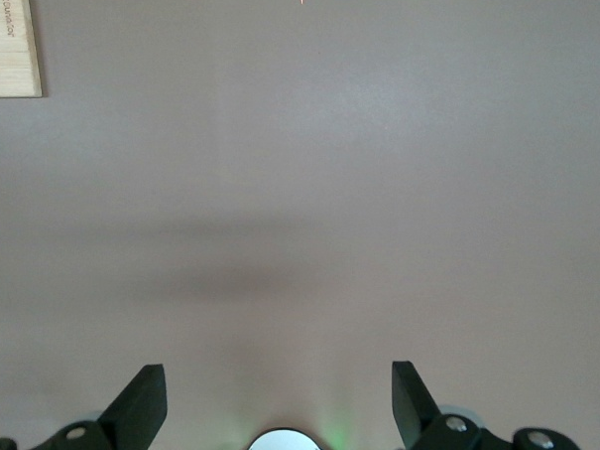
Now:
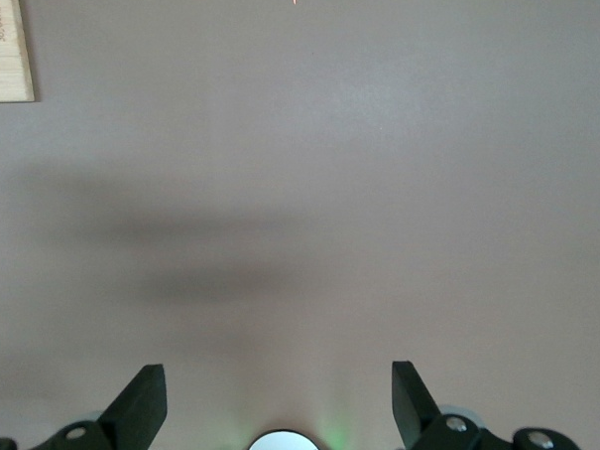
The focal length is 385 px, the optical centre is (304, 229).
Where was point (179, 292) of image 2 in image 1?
[182, 289]
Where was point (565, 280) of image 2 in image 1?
[567, 282]
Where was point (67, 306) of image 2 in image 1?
[70, 302]
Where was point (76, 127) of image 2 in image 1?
[83, 123]
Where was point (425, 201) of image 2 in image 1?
[429, 201]
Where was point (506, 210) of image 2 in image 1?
[509, 211]
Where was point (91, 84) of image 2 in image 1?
[99, 81]
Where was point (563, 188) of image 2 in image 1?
[566, 190]
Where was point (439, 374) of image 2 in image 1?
[441, 374]
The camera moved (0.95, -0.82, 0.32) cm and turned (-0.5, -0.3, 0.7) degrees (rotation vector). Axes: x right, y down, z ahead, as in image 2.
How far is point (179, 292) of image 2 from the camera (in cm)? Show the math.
Same point in image 1: (182, 289)
Lens distortion: small
Corrected for the turn = (182, 289) rotated by (0.5, 0.3, -0.7) degrees = (185, 287)
Disparity in x = 185 − 179 = 6 px, too small to triangulate
Depth ≈ 66.4 cm
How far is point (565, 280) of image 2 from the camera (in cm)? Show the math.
Same point in image 1: (567, 282)
Lens distortion: small
Corrected for the turn = (567, 282) rotated by (0.5, 0.3, -0.7) degrees = (570, 276)
Disparity in x = 570 − 565 = 5 px, too small to triangulate
Depth ≈ 64.9 cm
